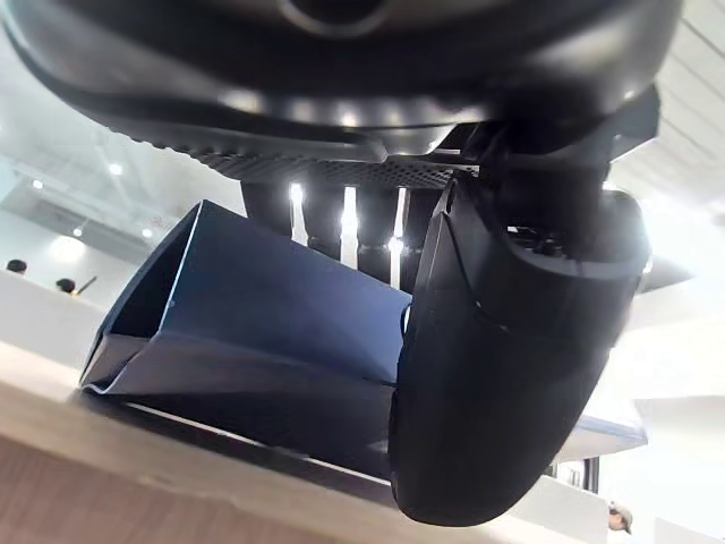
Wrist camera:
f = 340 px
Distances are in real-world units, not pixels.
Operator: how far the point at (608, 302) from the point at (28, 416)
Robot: approximately 128 millimetres
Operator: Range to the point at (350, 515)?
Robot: approximately 98 millimetres
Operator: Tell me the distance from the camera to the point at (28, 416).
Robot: approximately 83 millimetres
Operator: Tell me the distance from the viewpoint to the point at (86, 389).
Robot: approximately 125 millimetres
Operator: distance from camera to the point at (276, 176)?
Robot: approximately 99 millimetres
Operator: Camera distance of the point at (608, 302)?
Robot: approximately 49 millimetres
